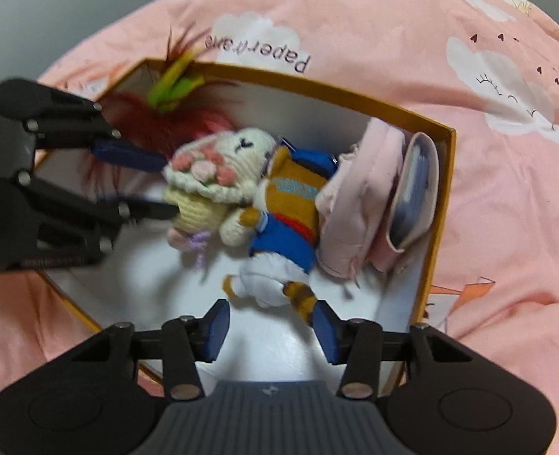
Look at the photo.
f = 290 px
deeper of point x=227, y=428 and point x=414, y=15:
Point x=414, y=15
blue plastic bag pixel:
Blue plastic bag not visible
